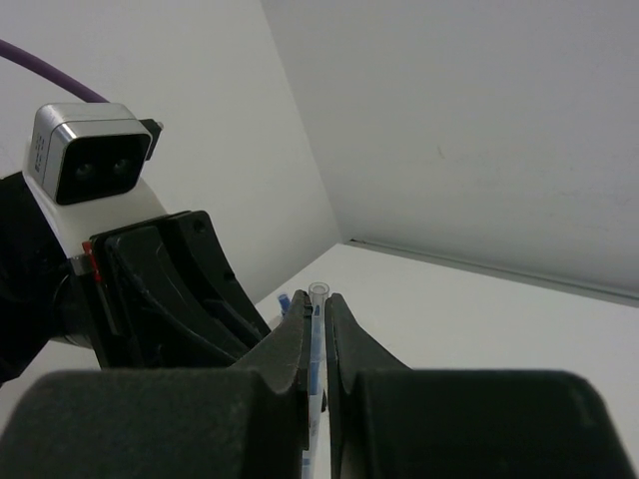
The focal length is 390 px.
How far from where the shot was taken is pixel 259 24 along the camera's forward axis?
85.4cm

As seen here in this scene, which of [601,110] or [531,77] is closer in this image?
[601,110]

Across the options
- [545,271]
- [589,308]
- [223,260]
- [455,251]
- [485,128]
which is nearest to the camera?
[223,260]

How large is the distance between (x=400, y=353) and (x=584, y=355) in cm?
23.8

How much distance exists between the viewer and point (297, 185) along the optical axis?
97.6cm

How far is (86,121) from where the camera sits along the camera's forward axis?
16.6 cm

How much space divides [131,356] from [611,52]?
0.605m

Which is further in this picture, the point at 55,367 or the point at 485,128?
the point at 55,367

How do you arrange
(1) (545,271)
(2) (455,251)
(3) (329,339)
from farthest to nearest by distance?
(2) (455,251) → (1) (545,271) → (3) (329,339)

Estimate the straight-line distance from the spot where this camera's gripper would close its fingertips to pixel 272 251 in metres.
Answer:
0.818

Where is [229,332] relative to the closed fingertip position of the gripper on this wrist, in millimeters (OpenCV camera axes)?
(-43, 19, 36)

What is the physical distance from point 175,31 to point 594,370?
87.7cm

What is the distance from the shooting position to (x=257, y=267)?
0.936 meters

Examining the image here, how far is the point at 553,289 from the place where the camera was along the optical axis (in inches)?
23.81

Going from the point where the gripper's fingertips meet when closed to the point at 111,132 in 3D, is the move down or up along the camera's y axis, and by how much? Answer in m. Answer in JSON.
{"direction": "up", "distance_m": 0.071}

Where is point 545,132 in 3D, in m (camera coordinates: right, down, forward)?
(0.329, -0.164, 0.578)

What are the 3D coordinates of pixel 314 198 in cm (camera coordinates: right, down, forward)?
(-2.7, -11.4, 101.6)

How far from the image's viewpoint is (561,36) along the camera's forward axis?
504 mm

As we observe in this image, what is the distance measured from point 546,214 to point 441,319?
245 millimetres

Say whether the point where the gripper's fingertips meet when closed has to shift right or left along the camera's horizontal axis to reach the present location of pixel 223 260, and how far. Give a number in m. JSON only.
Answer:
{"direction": "left", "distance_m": 0.053}

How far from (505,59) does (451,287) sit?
1.213ft

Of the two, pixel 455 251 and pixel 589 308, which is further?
pixel 455 251

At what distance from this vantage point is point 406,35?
65.7 cm

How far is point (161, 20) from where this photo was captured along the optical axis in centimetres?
72.9

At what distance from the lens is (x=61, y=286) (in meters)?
0.227

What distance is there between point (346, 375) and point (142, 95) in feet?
2.620

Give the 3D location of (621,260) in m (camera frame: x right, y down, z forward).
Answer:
(0.452, 0.028, 0.590)
